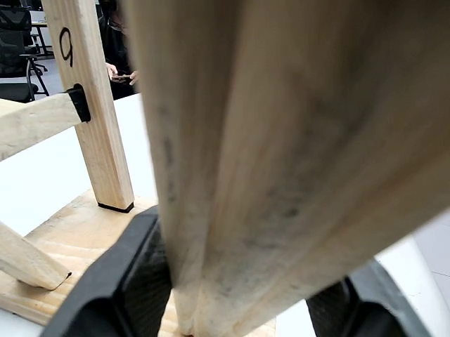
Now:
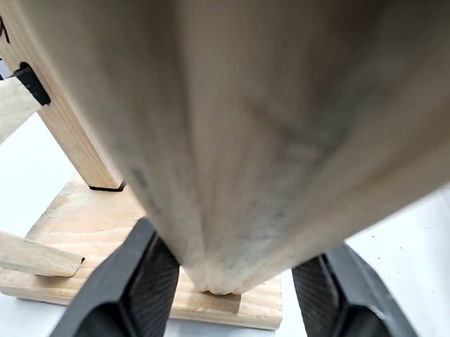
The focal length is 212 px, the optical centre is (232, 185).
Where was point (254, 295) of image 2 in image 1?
out of view
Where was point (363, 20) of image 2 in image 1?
on the gripper
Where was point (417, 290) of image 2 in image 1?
out of view
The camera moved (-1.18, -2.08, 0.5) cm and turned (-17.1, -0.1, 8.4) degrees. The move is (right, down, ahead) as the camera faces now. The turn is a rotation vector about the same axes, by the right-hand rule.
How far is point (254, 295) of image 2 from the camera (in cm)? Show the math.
Match in image 1: out of view, so can't triangulate
Estimated depth: about 14.1 cm
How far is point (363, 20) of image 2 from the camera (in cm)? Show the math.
Match in image 1: it moves with the camera, so can't triangulate
Estimated depth: about 2.7 cm
